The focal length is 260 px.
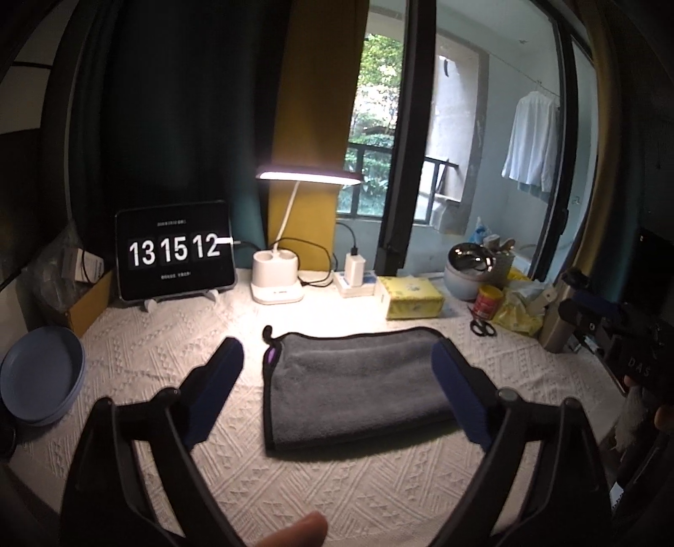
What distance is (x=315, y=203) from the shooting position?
1.609 ft

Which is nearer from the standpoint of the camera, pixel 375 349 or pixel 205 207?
pixel 375 349

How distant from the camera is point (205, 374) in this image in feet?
0.264

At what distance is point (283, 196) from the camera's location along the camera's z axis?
1.584 feet

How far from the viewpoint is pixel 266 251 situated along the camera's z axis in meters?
0.524

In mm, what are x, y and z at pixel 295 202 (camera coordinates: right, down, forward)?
(-74, -136, 484)

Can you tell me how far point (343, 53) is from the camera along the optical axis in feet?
1.113

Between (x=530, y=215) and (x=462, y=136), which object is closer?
(x=530, y=215)

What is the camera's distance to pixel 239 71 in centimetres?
32.3

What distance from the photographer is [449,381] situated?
9.0cm

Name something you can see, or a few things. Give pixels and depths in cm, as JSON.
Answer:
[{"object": "desk lamp", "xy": [310, 176], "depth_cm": 34.2}, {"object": "towel", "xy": [358, 383], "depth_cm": 31.7}, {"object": "tablet", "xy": [175, 250], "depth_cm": 43.2}]

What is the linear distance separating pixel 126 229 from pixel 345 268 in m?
0.466

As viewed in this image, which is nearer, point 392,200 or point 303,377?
point 303,377

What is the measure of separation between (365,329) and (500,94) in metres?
2.578

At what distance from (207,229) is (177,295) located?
0.143 m

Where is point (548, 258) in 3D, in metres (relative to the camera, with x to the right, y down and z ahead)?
(1.010, -0.065, 0.907)

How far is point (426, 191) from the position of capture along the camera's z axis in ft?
7.496

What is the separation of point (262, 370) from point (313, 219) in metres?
0.306
